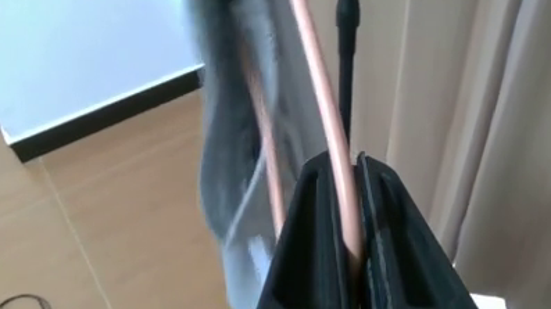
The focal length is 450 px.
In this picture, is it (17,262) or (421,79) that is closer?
(421,79)

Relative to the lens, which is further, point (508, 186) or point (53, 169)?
point (53, 169)

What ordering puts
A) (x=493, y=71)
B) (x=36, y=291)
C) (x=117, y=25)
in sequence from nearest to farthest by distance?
(x=493, y=71) → (x=36, y=291) → (x=117, y=25)

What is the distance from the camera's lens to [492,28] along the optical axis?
0.701 metres

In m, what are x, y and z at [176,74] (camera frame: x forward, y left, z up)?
(1.960, 0.404, 0.332)

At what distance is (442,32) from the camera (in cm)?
75.9

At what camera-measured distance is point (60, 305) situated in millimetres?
1277

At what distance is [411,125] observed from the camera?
930mm

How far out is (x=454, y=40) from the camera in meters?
0.753

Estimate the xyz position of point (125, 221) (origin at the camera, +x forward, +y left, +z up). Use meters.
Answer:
(1.467, 0.472, -0.215)

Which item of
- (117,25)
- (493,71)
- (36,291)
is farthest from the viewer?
(117,25)

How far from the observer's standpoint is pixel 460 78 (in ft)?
2.597

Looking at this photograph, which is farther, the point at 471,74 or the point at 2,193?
the point at 2,193

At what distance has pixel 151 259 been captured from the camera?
4.387 feet

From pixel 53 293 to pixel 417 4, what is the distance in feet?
4.001

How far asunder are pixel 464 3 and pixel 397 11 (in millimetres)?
155

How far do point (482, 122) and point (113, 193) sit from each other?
1.218 meters

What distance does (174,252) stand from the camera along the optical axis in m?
1.340

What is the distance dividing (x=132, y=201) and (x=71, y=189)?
0.839 ft

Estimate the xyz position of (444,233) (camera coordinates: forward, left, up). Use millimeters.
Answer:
(1042, -409, -191)

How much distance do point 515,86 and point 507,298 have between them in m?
0.551

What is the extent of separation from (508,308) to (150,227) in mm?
1038

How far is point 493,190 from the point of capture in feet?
2.742
